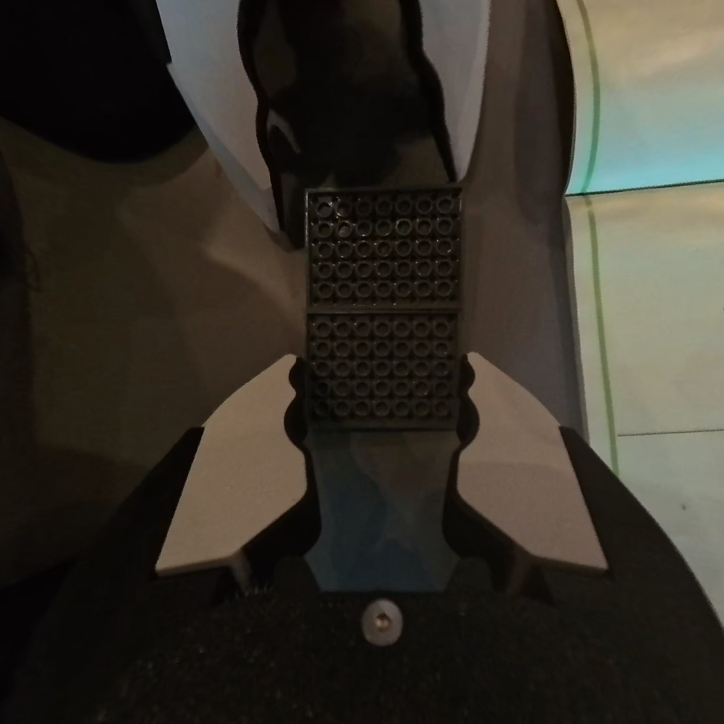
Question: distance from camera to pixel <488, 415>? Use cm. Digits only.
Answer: 9.2

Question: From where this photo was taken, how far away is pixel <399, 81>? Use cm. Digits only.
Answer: 16.5

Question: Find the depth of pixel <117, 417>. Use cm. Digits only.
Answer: 16.3

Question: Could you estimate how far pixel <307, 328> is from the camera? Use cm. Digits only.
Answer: 14.6

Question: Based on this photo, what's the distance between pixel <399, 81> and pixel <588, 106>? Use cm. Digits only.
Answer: 8.2

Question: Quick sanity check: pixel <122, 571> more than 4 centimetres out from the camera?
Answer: yes

